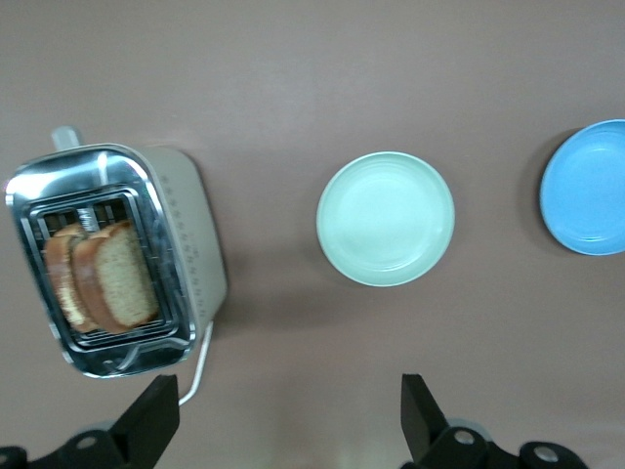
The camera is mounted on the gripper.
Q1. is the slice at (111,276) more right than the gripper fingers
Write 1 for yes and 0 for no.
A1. 0

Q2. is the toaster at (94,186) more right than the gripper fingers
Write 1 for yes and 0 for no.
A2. 0

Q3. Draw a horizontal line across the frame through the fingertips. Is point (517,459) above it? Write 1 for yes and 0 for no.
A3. 0

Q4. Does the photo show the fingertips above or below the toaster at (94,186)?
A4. below

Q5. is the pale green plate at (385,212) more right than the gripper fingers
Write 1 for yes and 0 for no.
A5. 1

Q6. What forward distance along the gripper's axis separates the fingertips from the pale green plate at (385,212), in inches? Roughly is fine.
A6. 16 inches

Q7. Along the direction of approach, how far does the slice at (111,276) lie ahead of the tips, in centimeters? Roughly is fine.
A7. 20 centimeters

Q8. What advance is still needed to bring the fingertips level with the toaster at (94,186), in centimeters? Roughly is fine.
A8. 22 centimeters

